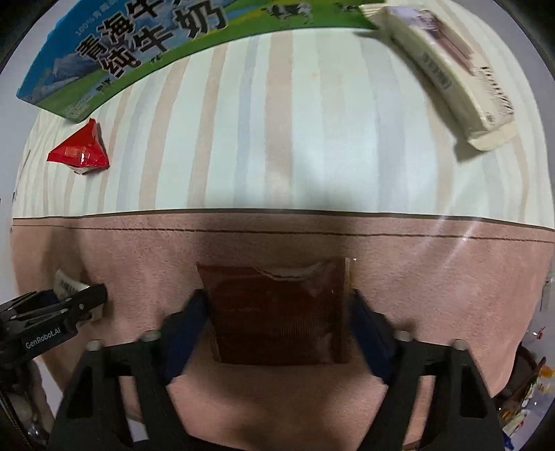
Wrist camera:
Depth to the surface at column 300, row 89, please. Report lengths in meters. Approximately 0.128 meters.
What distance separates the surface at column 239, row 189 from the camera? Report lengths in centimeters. I'd say 13.6 centimeters.
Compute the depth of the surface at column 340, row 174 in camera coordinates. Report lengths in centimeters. About 12.7 centimeters from the camera.
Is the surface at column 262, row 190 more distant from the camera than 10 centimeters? Yes
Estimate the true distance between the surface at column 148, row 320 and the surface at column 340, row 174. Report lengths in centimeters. approx 18.7 centimeters
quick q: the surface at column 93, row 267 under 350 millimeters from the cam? Yes
